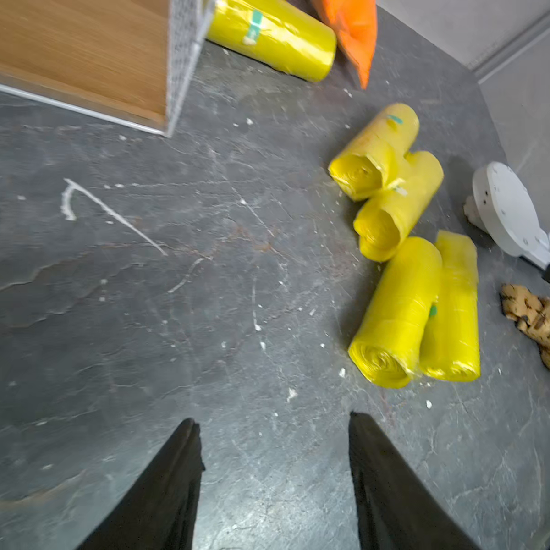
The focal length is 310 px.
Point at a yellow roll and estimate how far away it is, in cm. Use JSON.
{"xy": [385, 346], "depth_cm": 22.9}
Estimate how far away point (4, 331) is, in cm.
14.9
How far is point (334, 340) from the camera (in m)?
0.257
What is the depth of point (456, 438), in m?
0.304
